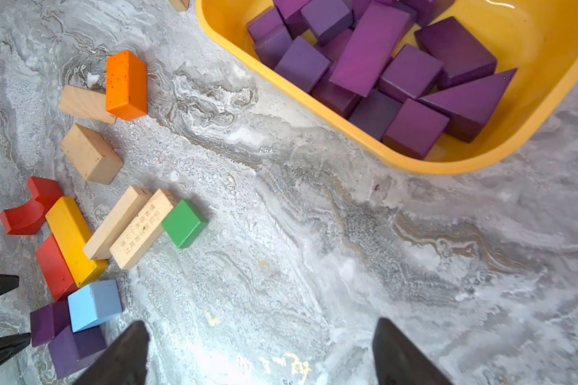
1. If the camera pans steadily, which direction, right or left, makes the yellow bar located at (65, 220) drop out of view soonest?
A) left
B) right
B
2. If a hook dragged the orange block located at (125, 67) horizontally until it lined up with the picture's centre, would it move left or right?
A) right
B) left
A
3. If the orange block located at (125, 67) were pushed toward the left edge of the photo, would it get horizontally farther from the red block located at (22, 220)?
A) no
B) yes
A
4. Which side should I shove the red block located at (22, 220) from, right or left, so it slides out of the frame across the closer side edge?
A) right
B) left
A
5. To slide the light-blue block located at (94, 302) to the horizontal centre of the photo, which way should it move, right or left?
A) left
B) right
B
